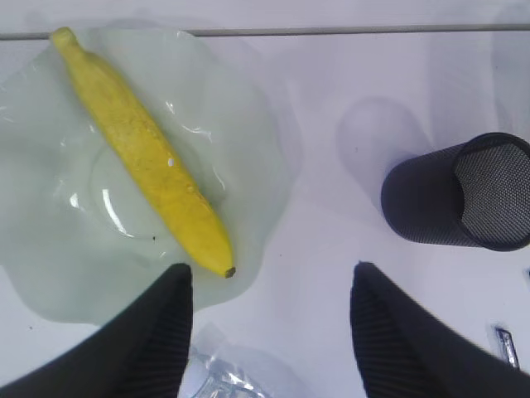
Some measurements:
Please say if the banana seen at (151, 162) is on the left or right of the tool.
Left

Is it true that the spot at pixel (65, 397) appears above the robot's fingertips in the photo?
No

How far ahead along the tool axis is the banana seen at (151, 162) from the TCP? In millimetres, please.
About 194 millimetres

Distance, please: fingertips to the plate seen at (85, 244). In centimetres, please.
About 25.5 centimetres

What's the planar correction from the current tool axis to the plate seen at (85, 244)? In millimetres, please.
Left by 147 millimetres; down by 89 millimetres

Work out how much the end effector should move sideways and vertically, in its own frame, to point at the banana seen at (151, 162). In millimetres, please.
Left by 90 millimetres; down by 22 millimetres

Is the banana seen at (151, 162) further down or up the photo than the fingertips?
Up

